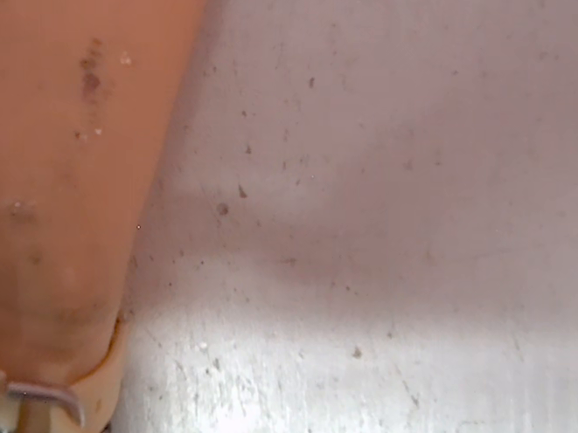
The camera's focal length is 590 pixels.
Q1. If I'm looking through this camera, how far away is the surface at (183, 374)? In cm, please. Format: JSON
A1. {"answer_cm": 15.0}

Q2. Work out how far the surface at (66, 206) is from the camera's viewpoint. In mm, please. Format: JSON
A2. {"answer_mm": 109}

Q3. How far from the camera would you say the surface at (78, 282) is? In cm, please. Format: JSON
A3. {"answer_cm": 11.4}

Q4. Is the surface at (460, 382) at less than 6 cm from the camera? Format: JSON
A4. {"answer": false}

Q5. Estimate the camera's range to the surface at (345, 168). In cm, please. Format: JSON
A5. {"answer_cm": 13.9}

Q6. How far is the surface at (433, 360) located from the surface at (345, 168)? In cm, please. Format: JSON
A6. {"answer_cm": 4.7}

